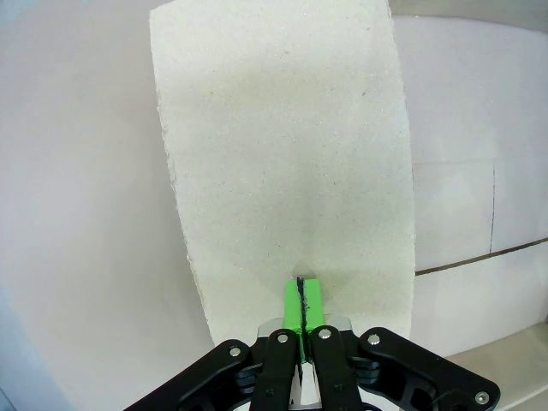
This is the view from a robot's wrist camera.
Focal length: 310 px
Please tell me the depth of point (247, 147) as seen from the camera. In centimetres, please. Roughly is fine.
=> about 13 cm
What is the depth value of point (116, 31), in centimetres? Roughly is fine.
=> about 22 cm
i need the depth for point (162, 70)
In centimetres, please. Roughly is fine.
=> about 13 cm
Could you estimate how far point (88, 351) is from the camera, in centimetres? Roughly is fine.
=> about 32 cm
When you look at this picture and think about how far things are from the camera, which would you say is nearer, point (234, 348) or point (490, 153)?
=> point (234, 348)
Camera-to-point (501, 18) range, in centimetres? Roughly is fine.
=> about 19 cm
